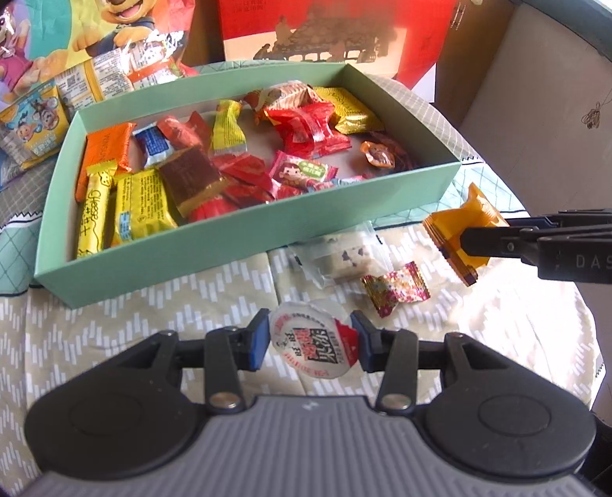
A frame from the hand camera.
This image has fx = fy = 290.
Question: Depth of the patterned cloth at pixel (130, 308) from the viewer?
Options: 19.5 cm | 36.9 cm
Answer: 19.5 cm

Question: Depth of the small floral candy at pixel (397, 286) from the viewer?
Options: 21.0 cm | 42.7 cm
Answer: 21.0 cm

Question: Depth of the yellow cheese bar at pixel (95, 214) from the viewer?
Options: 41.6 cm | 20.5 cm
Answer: 20.5 cm

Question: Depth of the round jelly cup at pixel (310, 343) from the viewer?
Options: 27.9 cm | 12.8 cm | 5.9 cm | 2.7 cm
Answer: 12.8 cm

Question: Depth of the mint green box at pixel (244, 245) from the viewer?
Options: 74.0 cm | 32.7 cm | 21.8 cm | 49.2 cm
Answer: 21.8 cm

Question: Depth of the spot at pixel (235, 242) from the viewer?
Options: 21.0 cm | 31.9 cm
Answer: 21.0 cm

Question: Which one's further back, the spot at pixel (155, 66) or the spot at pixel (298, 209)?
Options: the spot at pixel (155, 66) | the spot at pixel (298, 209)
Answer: the spot at pixel (155, 66)

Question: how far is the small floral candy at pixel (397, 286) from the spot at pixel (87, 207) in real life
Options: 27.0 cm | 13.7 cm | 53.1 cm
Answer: 27.0 cm

